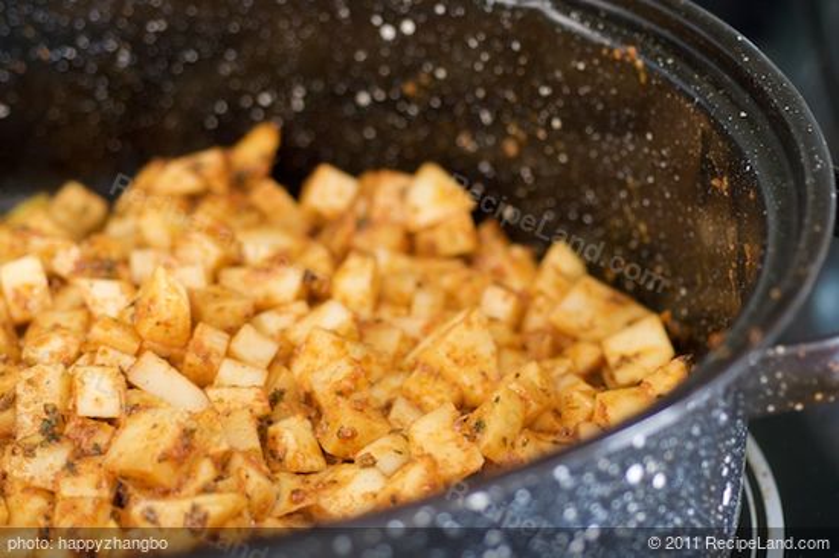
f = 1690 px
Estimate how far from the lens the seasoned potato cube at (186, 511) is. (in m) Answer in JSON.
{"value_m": 0.369}
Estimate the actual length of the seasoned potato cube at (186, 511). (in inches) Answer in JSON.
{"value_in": 1.0}
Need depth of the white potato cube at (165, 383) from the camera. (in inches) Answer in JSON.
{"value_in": 16.9}
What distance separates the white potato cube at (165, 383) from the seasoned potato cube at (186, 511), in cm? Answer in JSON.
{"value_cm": 6.6}
